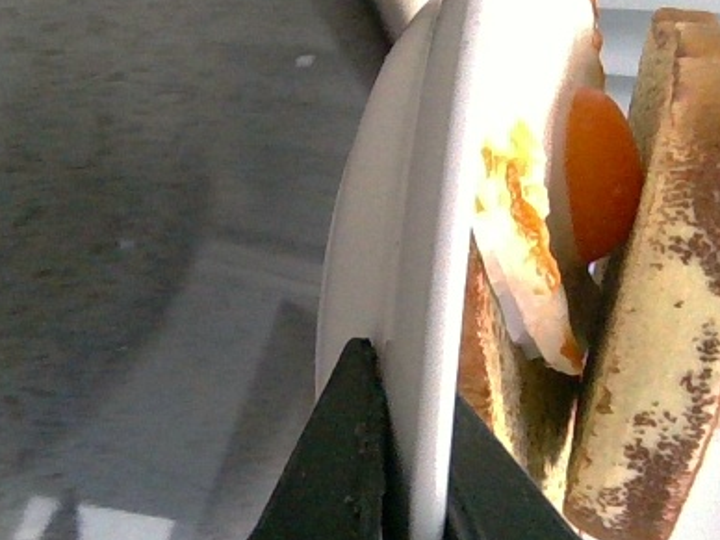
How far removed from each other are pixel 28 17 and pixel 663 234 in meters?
0.112

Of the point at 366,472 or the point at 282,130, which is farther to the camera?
the point at 282,130

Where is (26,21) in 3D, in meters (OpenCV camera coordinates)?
(-0.056, -0.042, 0.118)

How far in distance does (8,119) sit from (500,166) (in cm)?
8.1

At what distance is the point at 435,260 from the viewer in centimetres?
7.4

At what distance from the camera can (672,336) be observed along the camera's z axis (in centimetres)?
12.8

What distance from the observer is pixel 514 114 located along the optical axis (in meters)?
0.124

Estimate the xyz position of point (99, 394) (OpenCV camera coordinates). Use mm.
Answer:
(-55, 26, 155)

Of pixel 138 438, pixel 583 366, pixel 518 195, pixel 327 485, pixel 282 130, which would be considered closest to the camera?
pixel 327 485

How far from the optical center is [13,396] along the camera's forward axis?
0.434ft

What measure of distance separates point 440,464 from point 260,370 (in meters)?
0.156

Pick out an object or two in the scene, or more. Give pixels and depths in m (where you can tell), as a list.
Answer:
- fried egg [600,169]
- plate [427,242]: 0.076 m

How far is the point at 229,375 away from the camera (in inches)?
8.28

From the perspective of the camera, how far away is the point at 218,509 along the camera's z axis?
0.217m

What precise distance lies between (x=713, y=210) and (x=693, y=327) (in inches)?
0.77

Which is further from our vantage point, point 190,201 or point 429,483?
point 190,201

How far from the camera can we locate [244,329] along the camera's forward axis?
213 mm

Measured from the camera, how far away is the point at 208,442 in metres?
0.205
